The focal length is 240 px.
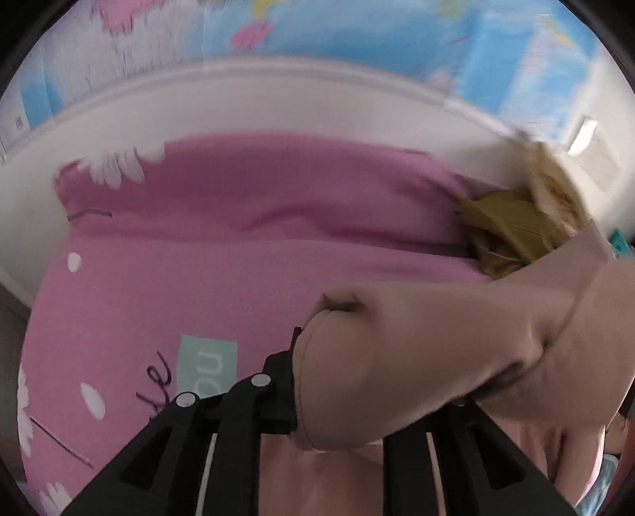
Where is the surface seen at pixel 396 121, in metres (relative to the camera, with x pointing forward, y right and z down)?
(0.227, 0.088, -0.169)

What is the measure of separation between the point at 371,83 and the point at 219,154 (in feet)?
0.59

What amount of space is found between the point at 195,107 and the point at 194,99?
0.01m

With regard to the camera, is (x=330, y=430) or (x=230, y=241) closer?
(x=330, y=430)

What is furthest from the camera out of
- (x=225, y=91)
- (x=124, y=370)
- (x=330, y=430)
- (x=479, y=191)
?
(x=479, y=191)

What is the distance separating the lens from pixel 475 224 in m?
0.24

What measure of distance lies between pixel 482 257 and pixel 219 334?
27.9 centimetres

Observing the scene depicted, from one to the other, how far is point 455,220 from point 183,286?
0.30 meters

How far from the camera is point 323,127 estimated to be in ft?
0.75

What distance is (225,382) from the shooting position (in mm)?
145

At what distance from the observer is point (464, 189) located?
0.852ft

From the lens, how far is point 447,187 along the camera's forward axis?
0.836 ft

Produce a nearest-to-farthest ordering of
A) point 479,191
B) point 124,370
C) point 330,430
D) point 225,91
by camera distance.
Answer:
1. point 330,430
2. point 124,370
3. point 225,91
4. point 479,191

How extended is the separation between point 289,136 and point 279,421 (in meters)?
0.25

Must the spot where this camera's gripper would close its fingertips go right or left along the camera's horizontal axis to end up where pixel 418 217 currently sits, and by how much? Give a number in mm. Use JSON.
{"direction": "right", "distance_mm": 122}

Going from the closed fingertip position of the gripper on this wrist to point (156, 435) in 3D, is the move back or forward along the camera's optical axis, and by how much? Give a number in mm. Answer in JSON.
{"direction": "back", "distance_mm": 82}

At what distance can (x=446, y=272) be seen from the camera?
222 millimetres

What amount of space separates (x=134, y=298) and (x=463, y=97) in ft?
1.27

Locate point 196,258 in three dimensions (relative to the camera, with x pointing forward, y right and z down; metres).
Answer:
(0.189, -0.102, -0.012)

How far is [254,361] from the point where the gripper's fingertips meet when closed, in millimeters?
57

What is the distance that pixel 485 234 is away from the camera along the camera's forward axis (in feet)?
0.80

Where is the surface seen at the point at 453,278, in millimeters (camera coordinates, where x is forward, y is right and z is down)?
(221, 137, 6)

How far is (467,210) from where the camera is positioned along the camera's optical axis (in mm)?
244

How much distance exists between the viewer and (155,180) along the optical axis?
0.24m

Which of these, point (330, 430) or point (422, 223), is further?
point (422, 223)

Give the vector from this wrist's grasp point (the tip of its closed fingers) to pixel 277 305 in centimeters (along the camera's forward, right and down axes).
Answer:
(5.3, -3.0, -1.0)

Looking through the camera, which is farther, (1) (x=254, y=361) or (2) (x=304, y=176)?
(2) (x=304, y=176)
